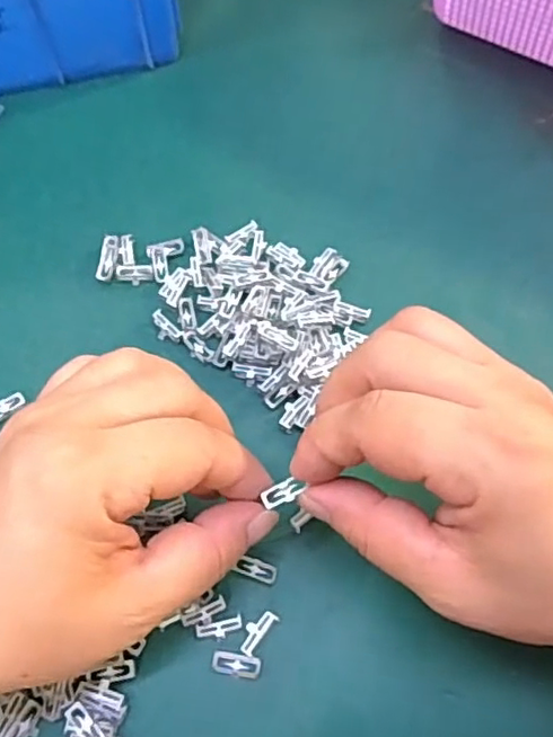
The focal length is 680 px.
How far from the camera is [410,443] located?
18.2 cm

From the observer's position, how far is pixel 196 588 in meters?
0.201

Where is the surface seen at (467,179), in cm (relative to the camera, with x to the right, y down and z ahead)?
(9.2, -9.1, 32.8)

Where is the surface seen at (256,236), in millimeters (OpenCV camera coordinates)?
(-9, -61, 311)

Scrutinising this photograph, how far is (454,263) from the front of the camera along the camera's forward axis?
308 millimetres

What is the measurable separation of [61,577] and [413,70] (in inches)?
12.14

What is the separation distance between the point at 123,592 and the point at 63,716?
7.1 centimetres

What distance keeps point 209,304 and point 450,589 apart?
15.8 cm

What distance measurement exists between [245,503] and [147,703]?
0.266 ft

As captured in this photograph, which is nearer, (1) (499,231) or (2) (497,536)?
(2) (497,536)

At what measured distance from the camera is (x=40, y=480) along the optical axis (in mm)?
177

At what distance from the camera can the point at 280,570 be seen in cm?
25.1

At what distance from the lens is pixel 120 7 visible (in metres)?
0.326

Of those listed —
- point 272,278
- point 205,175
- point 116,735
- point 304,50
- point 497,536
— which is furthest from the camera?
point 304,50

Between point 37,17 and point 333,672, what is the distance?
0.316m

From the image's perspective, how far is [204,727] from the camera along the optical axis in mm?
229

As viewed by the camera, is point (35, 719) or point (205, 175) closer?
point (35, 719)

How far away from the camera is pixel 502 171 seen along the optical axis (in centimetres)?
33.0

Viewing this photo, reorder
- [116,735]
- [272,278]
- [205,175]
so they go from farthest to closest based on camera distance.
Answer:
[205,175] → [272,278] → [116,735]

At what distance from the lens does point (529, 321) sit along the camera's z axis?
0.970ft

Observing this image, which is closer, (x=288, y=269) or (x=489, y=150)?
(x=288, y=269)

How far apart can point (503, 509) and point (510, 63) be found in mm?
284

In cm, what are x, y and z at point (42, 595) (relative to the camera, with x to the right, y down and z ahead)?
(-6.1, 5.9, 17.6)
